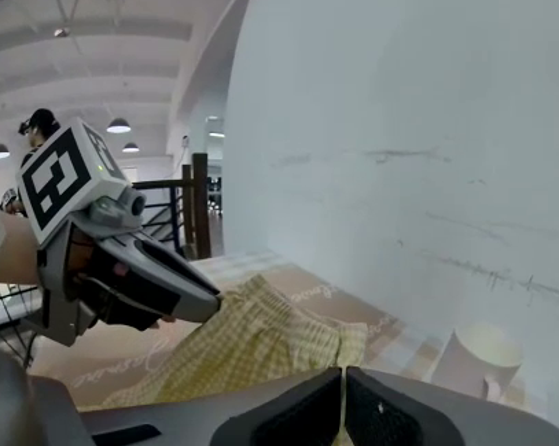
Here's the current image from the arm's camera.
If you measured straight from point (x=379, y=236) to point (x=342, y=297) with a ruler, what would you get? Answer in cm. Number only. -> 15.1
How distant is point (x=482, y=220) from point (x=227, y=308)? Answer in cm. Number only. -> 32.0
Quick one: depth of point (x=379, y=236)? Answer in cm. Number only. -> 34.4
How distant is point (x=337, y=144) from point (x=359, y=96)? Answer in cm. Number only. -> 10.7
What's the z-distance of point (x=337, y=144) from the camera? Answer in cm. Number only. -> 43.4
How far does the camera sit from point (x=227, y=308)? Answer in cm. Number only. -> 16.5
